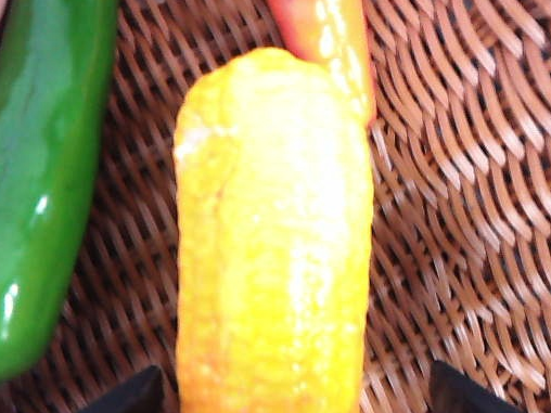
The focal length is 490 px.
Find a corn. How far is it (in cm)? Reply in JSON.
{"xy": [273, 292], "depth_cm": 10.0}
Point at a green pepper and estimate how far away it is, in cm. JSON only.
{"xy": [17, 215], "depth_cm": 11.8}
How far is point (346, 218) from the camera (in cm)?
10.4
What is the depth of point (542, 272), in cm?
13.4
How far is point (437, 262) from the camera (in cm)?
15.5
